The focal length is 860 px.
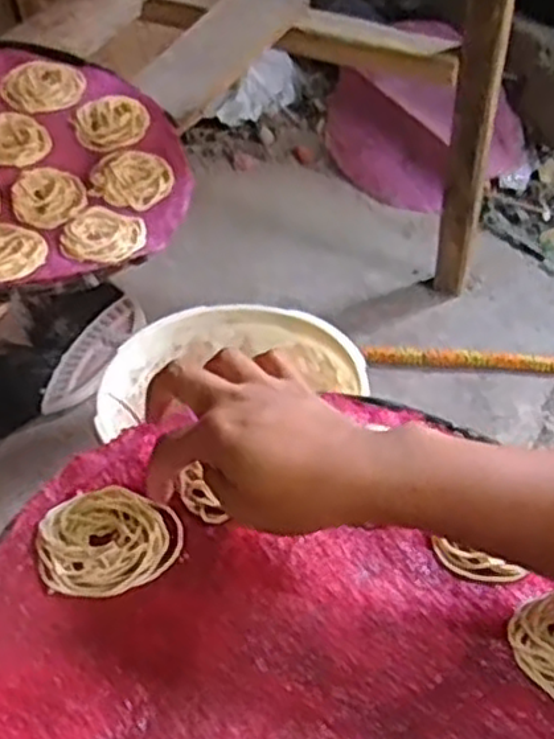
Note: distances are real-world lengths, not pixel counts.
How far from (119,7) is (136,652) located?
0.881 metres

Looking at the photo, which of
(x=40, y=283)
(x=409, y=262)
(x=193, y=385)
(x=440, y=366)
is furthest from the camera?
(x=409, y=262)

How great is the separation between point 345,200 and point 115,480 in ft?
3.442

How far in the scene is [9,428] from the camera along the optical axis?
1.098m

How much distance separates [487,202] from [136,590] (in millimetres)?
1123

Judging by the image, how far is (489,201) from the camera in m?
1.424

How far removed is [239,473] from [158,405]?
84 mm

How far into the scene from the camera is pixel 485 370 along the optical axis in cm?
113.3

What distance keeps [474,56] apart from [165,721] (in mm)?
878

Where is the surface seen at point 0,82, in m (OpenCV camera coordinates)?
(-0.265, -0.273, 0.913)

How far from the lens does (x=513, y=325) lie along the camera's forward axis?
1.231 metres

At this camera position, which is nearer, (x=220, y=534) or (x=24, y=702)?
(x=24, y=702)

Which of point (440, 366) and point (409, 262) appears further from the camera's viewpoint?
point (409, 262)

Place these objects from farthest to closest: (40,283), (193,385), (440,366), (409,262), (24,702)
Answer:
(409,262)
(440,366)
(40,283)
(193,385)
(24,702)

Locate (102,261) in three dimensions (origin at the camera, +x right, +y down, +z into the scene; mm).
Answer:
(-145, -87, 761)

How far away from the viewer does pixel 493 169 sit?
1443 mm

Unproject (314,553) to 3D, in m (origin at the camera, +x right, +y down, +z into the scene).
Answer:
(0.021, 0.104, 0.473)

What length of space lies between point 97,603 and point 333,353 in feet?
1.406

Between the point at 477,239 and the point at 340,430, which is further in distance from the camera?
the point at 477,239

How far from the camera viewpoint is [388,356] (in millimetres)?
1149

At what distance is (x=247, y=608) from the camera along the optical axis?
44.7 cm

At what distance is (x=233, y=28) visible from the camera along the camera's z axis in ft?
3.574

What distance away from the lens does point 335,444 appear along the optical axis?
42.0 centimetres
